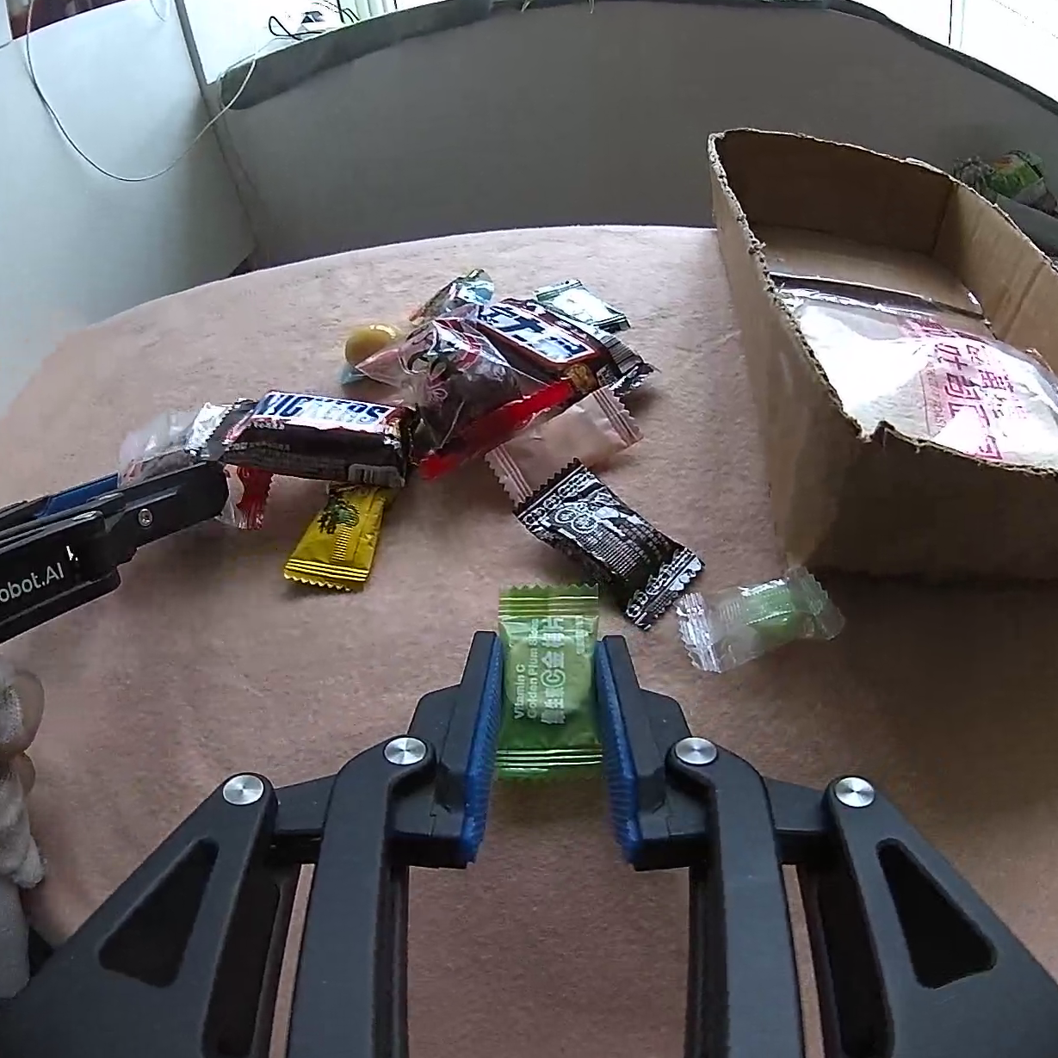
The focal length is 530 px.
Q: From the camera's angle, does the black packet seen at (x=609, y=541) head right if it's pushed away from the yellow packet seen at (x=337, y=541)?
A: yes
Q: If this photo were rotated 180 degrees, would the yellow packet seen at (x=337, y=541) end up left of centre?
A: no
